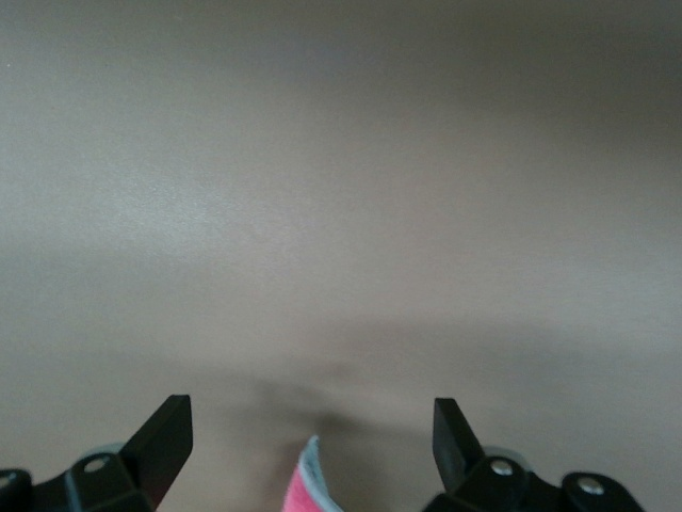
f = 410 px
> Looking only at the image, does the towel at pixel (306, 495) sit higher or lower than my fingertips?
lower
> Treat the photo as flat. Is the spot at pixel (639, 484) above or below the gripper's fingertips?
below
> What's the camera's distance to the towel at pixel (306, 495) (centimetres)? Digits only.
18.8
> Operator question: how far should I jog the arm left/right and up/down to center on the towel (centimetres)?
left 0.6, then down 5.2
